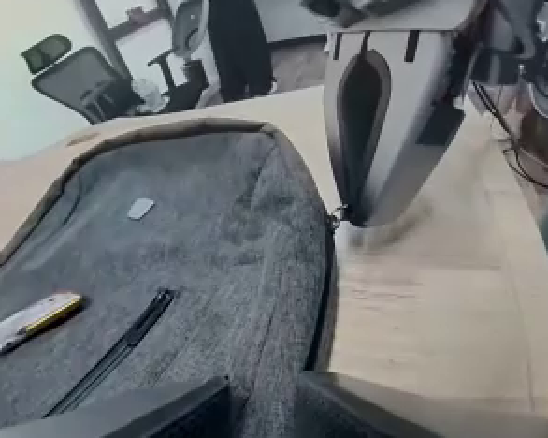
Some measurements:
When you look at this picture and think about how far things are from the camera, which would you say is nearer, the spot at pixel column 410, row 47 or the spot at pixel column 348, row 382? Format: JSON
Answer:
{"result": "spot at pixel column 348, row 382"}
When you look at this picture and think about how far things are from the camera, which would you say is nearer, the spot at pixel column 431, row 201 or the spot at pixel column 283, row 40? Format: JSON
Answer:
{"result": "spot at pixel column 431, row 201"}
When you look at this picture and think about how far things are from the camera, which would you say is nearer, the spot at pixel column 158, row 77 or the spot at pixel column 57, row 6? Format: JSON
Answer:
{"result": "spot at pixel column 57, row 6"}
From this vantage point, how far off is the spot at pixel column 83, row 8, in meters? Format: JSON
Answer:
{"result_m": 1.49}
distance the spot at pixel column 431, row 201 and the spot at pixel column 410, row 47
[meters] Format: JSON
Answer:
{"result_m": 0.13}
